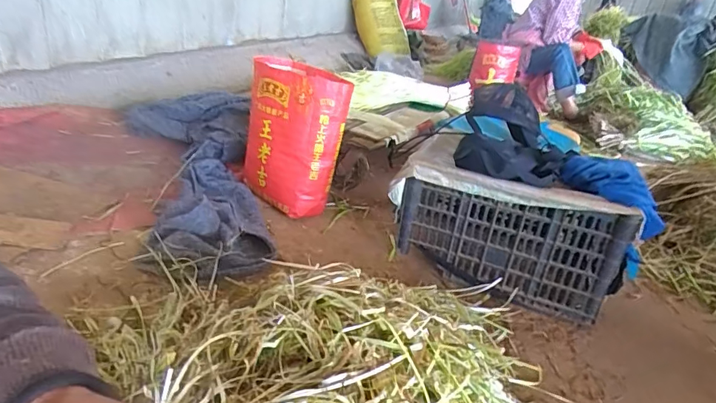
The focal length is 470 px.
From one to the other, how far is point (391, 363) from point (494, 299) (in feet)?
2.051

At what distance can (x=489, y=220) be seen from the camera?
3.630 ft

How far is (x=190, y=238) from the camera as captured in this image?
111.9 centimetres

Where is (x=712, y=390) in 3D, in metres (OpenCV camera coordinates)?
(0.737, 0.393, 0.981)

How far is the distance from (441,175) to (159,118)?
114.8 centimetres

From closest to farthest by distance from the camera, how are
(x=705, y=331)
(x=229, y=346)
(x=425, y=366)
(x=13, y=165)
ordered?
(x=425, y=366) → (x=229, y=346) → (x=705, y=331) → (x=13, y=165)

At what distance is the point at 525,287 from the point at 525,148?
0.334 m

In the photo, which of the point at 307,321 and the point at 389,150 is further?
the point at 389,150

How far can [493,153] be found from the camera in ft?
3.482

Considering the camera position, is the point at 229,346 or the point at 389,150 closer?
the point at 229,346

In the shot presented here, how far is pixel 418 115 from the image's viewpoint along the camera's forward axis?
1998 millimetres

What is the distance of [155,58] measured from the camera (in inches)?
86.37

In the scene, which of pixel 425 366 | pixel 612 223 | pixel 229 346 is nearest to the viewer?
pixel 425 366

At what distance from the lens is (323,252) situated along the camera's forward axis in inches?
49.29

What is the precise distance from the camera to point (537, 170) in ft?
3.590

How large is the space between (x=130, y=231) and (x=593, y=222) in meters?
1.084

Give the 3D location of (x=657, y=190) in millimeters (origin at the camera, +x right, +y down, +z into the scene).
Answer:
(1006, -36, 1585)

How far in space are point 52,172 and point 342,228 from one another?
88.0cm

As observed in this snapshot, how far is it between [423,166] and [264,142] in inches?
19.00

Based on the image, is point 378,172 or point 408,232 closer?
point 408,232

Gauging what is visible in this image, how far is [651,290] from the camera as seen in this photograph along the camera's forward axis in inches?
51.04

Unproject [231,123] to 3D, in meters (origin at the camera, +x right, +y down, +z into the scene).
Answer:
(-0.457, -0.282, 1.704)

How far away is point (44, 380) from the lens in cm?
22.3
